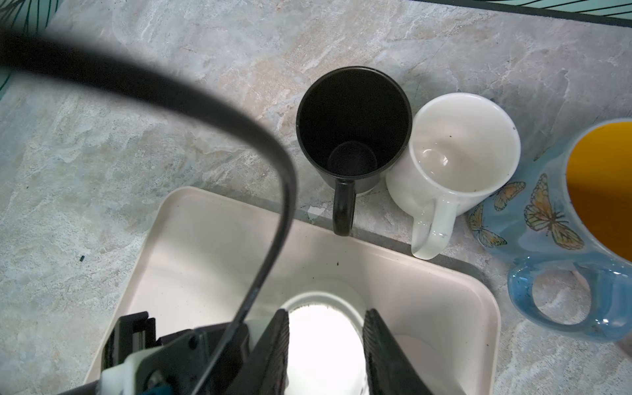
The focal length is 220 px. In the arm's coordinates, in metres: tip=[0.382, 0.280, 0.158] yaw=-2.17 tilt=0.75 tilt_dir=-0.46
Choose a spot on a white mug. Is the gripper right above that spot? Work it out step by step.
White mug: at (459, 158)
Where the gripper would land: (339, 284)
Offset right in the image ≈ 0.137 m
Offset up in the image ≈ 0.125 m
Image right, in the arm's axes = (cos(yaw), sin(yaw)) = (cos(-2.17), sin(-2.17)) = (-0.564, -0.826)
Image up, in the arm's axes = (-sin(yaw), cos(yaw)) = (0.826, -0.564)
Move = offset right × image right + offset up × image up = 0.137 × (-0.564, -0.826) + 0.125 × (0.826, -0.564) = (0.026, -0.184) m
New position = tip + move = (0.382, 0.280) + (0.026, -0.184) = (0.408, 0.096) m
Length of the move = √(0.026² + (-0.184)²) = 0.186 m
Lined up (within 0.02 m)? 0.186 ≥ 0.02, so no
